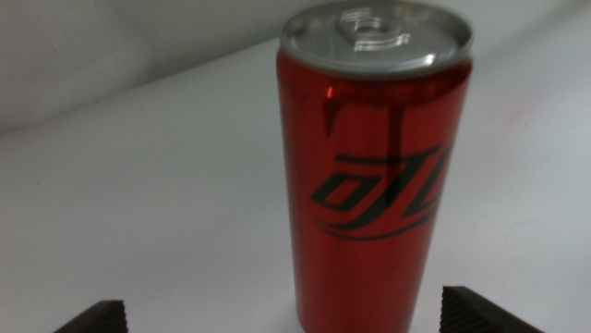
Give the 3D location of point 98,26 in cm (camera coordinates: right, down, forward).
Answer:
(-16.2, -11.6, 33.7)

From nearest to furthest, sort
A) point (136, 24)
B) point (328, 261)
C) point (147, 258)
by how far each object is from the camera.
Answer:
point (328, 261) → point (147, 258) → point (136, 24)

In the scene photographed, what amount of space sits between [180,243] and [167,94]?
0.498 feet

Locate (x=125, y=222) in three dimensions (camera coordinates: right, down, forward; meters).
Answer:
(-0.099, 0.030, 0.238)

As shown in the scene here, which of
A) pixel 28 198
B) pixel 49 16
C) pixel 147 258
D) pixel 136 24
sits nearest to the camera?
pixel 147 258

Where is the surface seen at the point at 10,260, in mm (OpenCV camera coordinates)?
(-156, 49, 226)

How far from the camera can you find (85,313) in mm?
101

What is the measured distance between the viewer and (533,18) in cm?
42.4

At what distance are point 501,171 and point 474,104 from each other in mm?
72

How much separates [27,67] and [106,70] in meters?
0.059

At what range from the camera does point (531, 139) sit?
10.62 inches

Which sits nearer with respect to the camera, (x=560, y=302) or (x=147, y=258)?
(x=560, y=302)

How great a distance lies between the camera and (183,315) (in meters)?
0.194

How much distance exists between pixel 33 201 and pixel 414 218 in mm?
225

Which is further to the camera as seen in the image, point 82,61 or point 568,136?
point 82,61

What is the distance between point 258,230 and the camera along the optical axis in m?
0.228

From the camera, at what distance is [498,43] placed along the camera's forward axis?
0.388 metres

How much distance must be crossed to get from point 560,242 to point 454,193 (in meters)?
0.055

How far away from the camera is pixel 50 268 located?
0.720ft

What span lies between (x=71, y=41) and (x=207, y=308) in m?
0.252

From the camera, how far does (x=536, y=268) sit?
0.199 meters

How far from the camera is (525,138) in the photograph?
27.0 centimetres

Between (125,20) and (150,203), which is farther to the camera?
(125,20)
